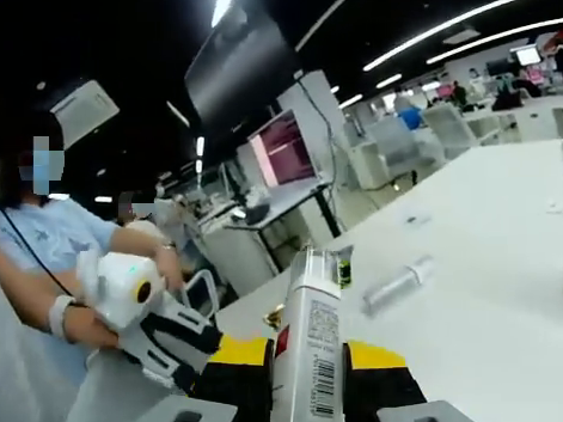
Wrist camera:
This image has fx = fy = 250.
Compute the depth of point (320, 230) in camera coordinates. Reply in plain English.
The camera is separated from point (320, 230) by 6.9 feet.
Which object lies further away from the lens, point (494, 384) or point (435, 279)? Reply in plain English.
Of point (494, 384) and point (435, 279), the one with the larger depth is point (435, 279).
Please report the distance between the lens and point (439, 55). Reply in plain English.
The camera's distance to point (439, 55) comes out to 12.1 feet.
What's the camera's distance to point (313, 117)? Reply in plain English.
Seen from the camera, point (313, 117) lies at a depth of 14.9 feet.
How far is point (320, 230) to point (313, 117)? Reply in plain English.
The estimated distance from point (313, 117) to point (320, 230) is 10.2 feet.
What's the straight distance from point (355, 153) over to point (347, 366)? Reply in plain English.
The straight-line distance between point (355, 153) and point (347, 366) is 11.8 feet.
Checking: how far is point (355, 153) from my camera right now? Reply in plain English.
Point (355, 153) sits 11.2 feet from the camera.
